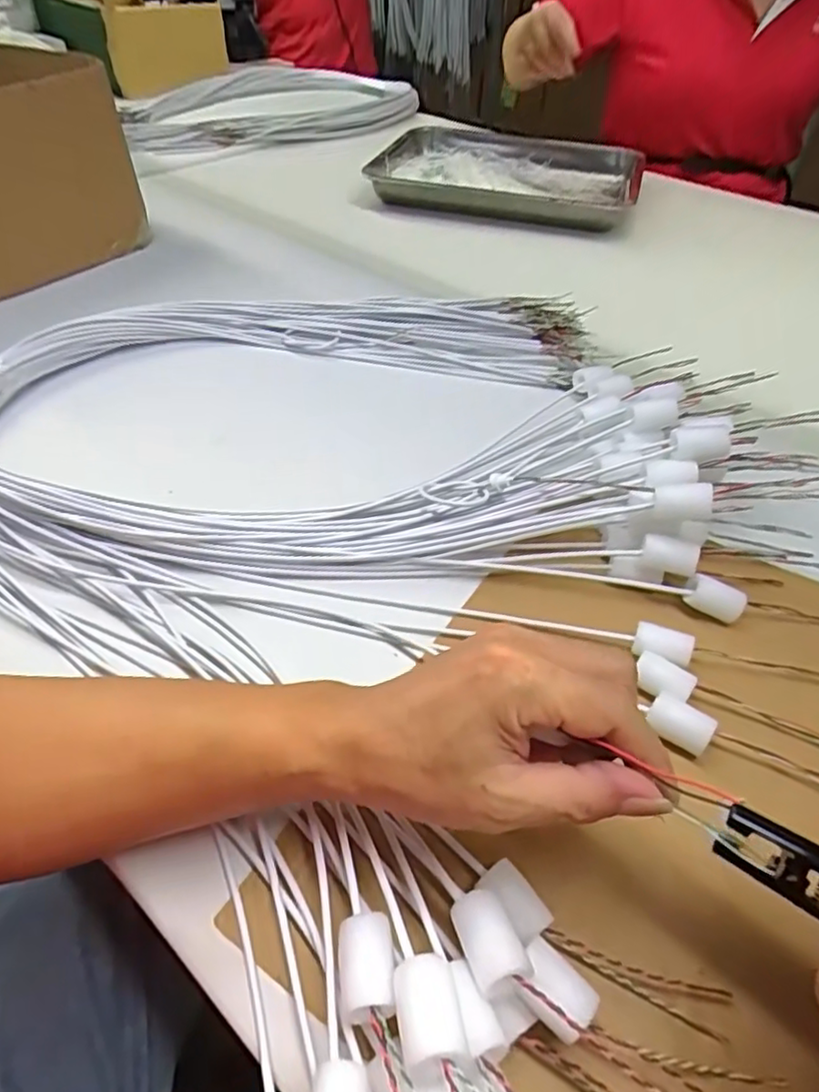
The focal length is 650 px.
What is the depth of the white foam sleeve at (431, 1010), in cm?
23.1
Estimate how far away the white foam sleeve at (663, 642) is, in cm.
39.1
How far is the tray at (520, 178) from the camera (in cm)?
101.4
